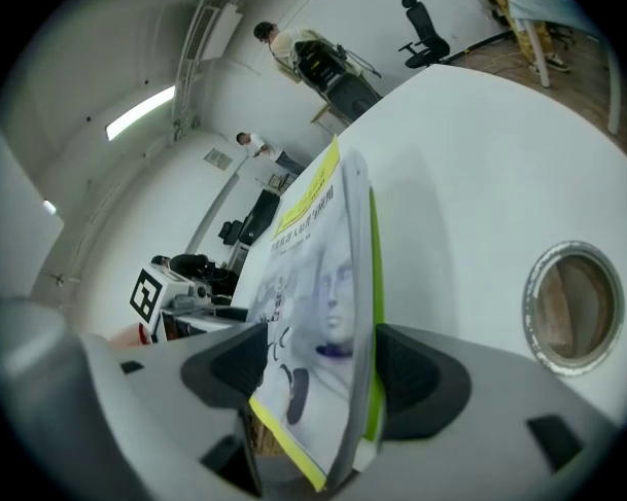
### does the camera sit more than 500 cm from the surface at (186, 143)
No.

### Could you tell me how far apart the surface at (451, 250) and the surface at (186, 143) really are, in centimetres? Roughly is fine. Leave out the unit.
439

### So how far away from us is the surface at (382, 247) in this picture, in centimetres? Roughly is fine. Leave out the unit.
14

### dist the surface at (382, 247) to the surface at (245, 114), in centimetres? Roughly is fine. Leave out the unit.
398

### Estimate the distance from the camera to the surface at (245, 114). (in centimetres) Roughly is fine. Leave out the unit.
249

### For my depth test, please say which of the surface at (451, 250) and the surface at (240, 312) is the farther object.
surface at (240, 312)

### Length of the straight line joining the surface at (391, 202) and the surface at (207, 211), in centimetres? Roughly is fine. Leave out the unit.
328

